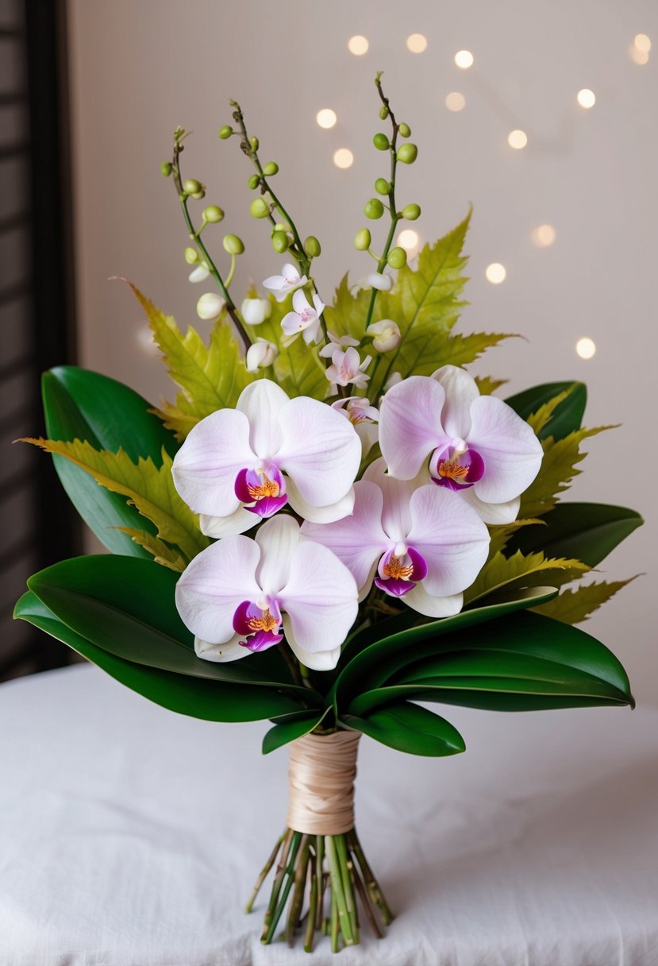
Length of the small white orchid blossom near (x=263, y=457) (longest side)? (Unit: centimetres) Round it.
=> 10 centimetres
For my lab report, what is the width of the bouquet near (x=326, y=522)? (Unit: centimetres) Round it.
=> 32 centimetres
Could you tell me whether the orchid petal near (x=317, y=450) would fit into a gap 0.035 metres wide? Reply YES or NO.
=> NO
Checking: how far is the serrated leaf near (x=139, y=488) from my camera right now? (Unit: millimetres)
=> 789 millimetres
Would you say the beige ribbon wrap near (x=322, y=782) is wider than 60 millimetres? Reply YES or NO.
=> NO
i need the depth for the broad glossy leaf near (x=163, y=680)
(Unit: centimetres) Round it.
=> 77 centimetres
